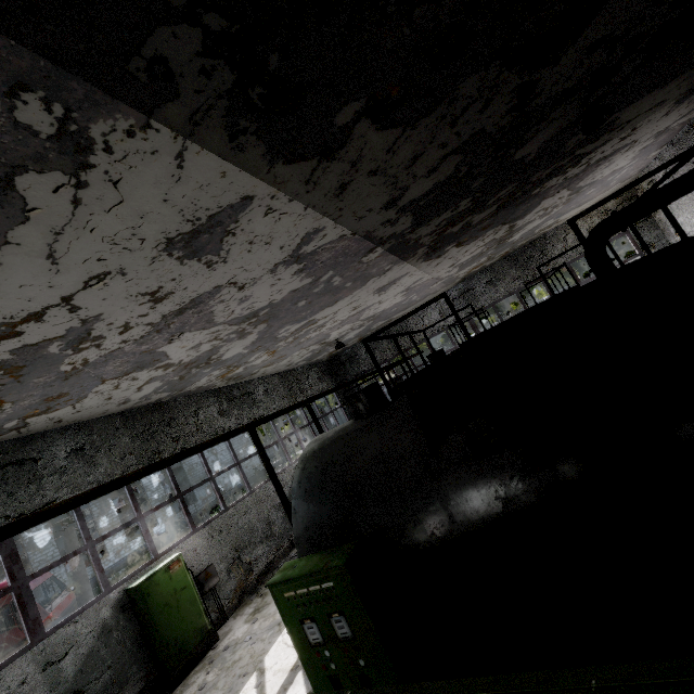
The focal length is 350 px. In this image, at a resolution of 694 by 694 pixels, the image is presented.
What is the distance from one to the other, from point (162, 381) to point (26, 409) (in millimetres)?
2971

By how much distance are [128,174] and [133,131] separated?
46 centimetres

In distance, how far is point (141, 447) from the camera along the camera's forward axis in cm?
1054

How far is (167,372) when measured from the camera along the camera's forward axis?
30.1 ft

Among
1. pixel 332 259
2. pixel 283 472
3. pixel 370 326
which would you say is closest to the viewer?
pixel 332 259

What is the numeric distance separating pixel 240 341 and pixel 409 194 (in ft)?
19.4

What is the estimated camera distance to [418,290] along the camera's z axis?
602 inches

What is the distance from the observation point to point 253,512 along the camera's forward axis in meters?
12.7

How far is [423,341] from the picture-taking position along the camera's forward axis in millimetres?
20422

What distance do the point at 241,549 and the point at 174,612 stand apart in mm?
2937

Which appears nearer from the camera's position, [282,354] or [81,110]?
[81,110]

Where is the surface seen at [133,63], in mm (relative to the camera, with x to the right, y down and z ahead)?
(-1491, -1984, 2428)

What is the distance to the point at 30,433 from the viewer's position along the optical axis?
27.8 ft

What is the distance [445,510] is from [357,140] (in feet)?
15.4

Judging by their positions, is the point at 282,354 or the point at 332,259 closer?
the point at 332,259

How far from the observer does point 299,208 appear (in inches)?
199

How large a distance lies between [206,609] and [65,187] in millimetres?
10925

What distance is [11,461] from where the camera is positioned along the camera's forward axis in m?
8.01

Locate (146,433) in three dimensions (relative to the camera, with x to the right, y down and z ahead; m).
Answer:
(-6.27, 2.70, 10.88)

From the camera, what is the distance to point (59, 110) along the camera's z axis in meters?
2.47

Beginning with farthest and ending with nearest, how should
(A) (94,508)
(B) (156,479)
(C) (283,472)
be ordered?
(B) (156,479), (A) (94,508), (C) (283,472)

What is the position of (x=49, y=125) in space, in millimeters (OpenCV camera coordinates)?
(-2171, -1618, 2531)

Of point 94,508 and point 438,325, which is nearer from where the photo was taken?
point 438,325
